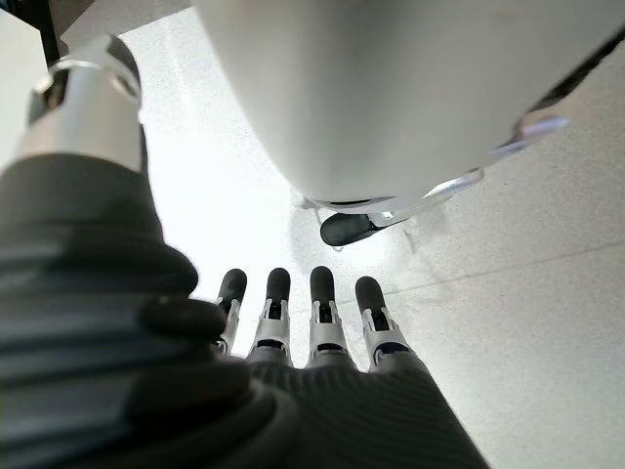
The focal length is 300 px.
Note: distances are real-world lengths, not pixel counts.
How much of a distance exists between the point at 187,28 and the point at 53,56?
27.9cm

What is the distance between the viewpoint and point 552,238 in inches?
23.44

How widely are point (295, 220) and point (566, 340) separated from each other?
552mm

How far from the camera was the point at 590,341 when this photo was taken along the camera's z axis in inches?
23.13

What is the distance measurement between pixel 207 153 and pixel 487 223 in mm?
577

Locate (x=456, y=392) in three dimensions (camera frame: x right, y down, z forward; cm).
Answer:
(31.2, 33.2, 60.1)

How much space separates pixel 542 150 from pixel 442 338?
40.2 centimetres

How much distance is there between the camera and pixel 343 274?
2.044 feet

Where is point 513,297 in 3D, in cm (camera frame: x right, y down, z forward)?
(41.8, 15.2, 59.8)

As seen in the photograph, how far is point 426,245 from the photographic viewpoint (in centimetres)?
61.2

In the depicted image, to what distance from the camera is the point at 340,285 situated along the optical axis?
623 mm

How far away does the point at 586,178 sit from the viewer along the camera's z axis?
59.1 cm

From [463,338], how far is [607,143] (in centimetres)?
45.1

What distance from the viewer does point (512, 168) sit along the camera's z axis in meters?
0.60

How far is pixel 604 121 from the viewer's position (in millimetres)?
588

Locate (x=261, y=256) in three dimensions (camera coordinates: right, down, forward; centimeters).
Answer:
(-6.4, 8.2, 64.0)

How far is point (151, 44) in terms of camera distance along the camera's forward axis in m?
0.68

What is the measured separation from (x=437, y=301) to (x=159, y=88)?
718 mm
